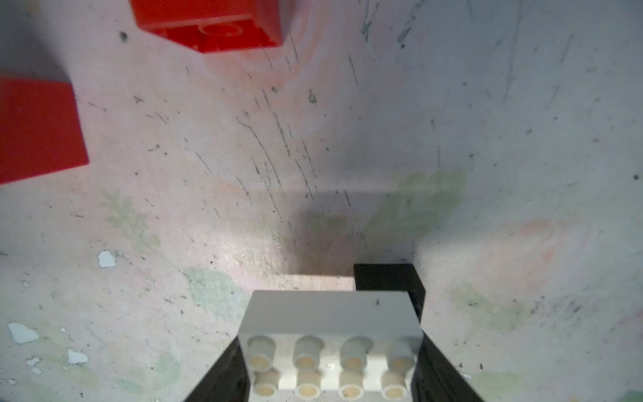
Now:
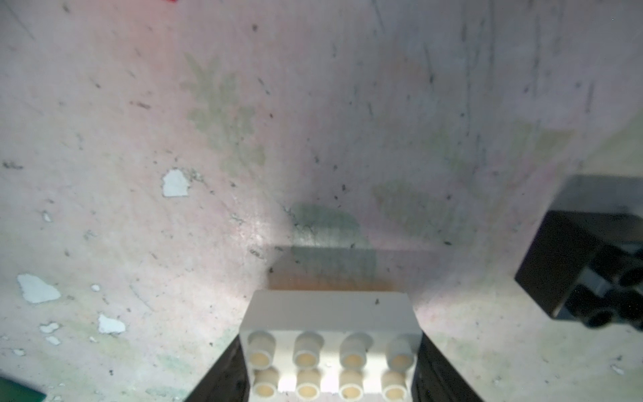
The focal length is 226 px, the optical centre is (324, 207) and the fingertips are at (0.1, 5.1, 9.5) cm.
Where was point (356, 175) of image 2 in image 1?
[220, 248]
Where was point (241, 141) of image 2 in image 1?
[143, 232]
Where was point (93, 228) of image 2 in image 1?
[56, 290]
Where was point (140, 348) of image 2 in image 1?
[100, 374]
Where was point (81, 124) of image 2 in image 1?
[43, 228]
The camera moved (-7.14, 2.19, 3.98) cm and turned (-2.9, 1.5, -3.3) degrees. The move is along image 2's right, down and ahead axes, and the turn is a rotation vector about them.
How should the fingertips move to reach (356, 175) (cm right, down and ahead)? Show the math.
Same point in image 1: (220, 248)
Lens distortion: small
With the camera's turn undone = (220, 248) rotated by (2.9, -1.5, 3.3) degrees = (212, 230)
Shift in x = 212 - 356 = -144 px
Pixels from centre = 212 - 324 = -112 px
Depth = (focal length * move right - pixels from centre * move ahead) / shift = (226 * (-7.14) - (-112) * 3.98) / (-144) = (-1613.64 - (-445.76)) / (-144) = -1167.88 / (-144) = 8.1 cm
Right of the camera = (x - centre x) * depth / focal length = (356 - 324) * 8.1 / 226 = 1.1 cm
Down from the camera = (y - centre y) * depth / focal length = (175 - 207) * 8.1 / 226 = -1.1 cm
Offset = (right, down, depth) - fingertips = (1.1, -1.1, 8.1) - (0.1, 5.1, 9.5) = (1.0, -6.2, -1.4) cm
Would the fingertips close on that exact spot? no
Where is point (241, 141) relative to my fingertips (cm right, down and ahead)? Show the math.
Same point in image 1: (143, 232)
Lens distortion: small
With the camera's turn undone = (143, 232) rotated by (2.9, -1.5, 3.3) degrees = (133, 210)
Shift in x = 133 - 241 = -108 px
Pixels from centre = 133 - 324 = -191 px
Depth = (focal length * move right - pixels from centre * move ahead) / shift = (226 * (-7.14) - (-191) * 3.98) / (-108) = (-1613.64 - (-760.18)) / (-108) = -853.46 / (-108) = 7.9 cm
Right of the camera ~ -2.9 cm
Down from the camera ~ -2.1 cm
Offset = (right, down, depth) - fingertips = (-2.9, -2.1, 7.9) - (0.1, 5.1, 9.5) = (-3.0, -7.2, -1.6) cm
Would the fingertips close on that exact spot? no
